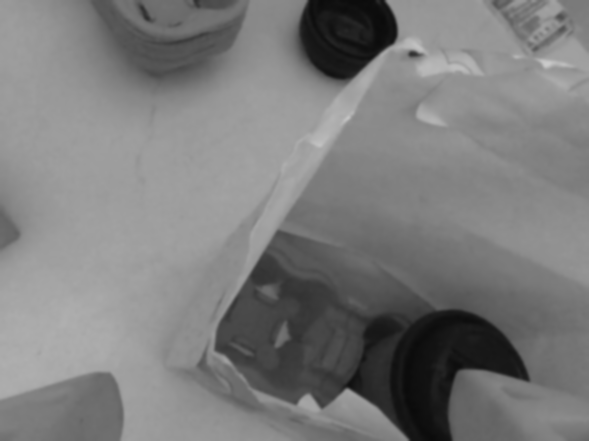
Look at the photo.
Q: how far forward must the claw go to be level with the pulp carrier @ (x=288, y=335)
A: Around 21.7cm
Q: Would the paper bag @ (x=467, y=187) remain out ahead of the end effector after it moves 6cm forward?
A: Yes
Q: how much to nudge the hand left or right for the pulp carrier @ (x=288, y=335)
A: Right 0.6cm
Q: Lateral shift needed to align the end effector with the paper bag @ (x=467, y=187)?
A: Right 8.9cm
